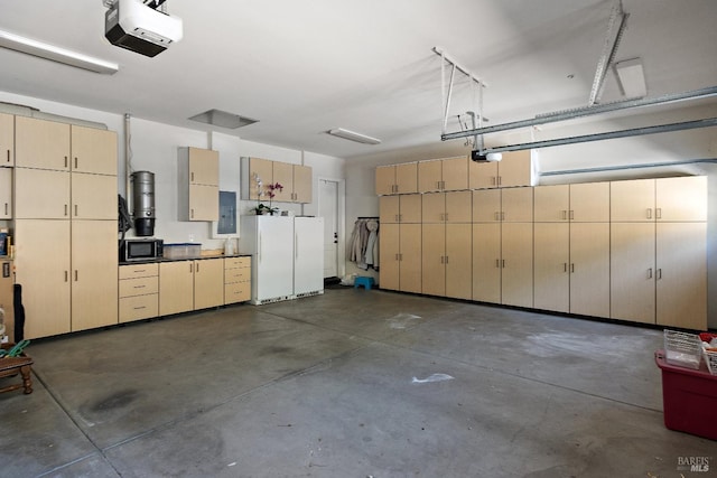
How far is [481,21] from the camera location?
2.89m

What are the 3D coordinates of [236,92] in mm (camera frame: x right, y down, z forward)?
(-1448, -1748, 4398)

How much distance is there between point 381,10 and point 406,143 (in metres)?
4.52

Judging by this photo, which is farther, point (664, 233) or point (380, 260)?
point (380, 260)

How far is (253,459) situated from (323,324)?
297cm

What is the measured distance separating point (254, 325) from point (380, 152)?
467 centimetres

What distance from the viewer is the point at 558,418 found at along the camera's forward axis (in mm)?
2635

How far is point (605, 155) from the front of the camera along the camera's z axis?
5.52 m

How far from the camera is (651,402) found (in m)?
2.86

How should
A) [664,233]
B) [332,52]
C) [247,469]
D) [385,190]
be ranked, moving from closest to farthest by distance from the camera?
1. [247,469]
2. [332,52]
3. [664,233]
4. [385,190]

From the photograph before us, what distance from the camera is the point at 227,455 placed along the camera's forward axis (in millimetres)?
2203

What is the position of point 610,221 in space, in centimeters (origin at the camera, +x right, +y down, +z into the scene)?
(353, -25, 519)

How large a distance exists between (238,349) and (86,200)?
2686 mm

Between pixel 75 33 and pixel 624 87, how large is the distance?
214 inches

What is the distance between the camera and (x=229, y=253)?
6.41 metres

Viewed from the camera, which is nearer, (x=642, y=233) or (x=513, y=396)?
(x=513, y=396)

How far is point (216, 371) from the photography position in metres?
3.46

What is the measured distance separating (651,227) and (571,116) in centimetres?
285

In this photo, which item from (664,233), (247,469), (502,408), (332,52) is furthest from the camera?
(664,233)

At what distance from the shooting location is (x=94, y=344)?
4.23 m

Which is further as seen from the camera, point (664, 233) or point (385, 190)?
point (385, 190)

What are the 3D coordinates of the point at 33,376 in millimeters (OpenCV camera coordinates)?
(-2949, 1249, 3346)

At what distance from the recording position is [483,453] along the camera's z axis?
223cm
